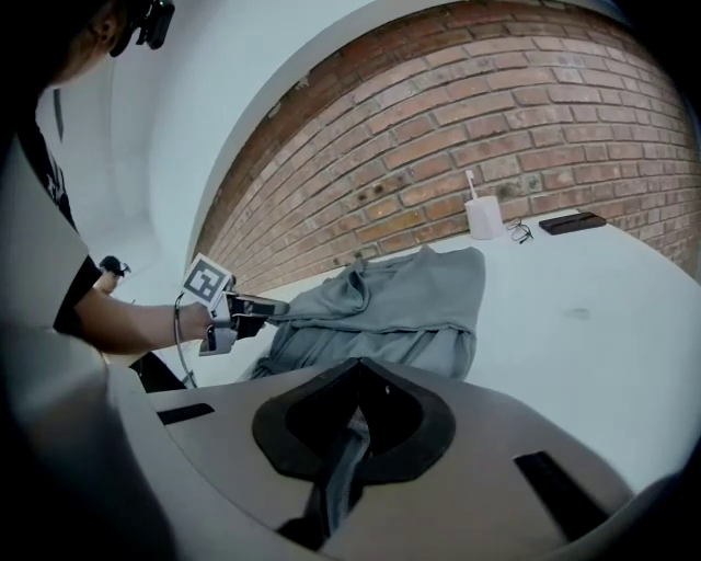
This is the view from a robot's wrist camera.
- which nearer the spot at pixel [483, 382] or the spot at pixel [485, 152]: the spot at pixel [483, 382]
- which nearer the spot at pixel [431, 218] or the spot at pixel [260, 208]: the spot at pixel [431, 218]
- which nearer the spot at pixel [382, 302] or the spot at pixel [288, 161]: the spot at pixel [382, 302]
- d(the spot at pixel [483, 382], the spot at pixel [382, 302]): 21 centimeters
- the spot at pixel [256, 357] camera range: 31 centimeters
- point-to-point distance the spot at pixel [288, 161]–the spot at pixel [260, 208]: 29 centimeters
